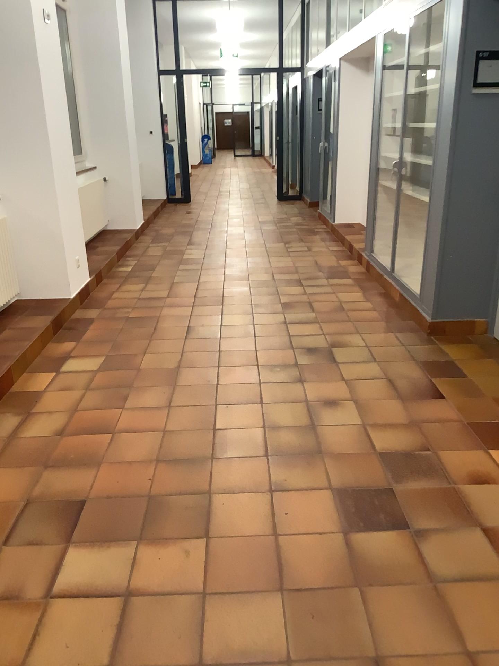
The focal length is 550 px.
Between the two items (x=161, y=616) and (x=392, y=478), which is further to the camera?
(x=392, y=478)

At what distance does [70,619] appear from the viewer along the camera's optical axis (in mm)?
1681

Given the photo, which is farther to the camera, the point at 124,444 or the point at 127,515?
the point at 124,444

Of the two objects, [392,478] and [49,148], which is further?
[49,148]

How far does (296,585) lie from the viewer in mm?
1790

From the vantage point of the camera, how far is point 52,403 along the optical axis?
3.01 meters

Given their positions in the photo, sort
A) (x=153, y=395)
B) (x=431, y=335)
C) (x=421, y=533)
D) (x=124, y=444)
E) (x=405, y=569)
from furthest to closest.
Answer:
(x=431, y=335), (x=153, y=395), (x=124, y=444), (x=421, y=533), (x=405, y=569)

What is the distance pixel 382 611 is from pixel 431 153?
117 inches

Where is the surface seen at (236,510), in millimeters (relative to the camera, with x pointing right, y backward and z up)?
(-46, -2154, -716)

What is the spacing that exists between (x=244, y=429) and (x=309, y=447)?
0.35 metres

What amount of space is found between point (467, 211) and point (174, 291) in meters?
2.50

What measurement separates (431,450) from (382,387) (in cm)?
64

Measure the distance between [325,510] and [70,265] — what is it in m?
3.16

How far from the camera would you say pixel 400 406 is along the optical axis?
2.90m

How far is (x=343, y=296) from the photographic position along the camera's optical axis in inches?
183

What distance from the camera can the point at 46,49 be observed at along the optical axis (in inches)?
159

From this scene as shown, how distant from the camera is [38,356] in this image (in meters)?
3.63

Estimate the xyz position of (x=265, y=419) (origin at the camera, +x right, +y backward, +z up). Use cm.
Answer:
(8, -282, -47)

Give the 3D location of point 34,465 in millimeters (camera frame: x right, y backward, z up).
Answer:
(-955, -2463, -622)

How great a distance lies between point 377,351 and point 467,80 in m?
1.74

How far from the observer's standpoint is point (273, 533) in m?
2.02

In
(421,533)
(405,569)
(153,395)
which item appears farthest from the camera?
(153,395)

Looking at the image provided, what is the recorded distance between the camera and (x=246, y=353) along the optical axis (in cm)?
361
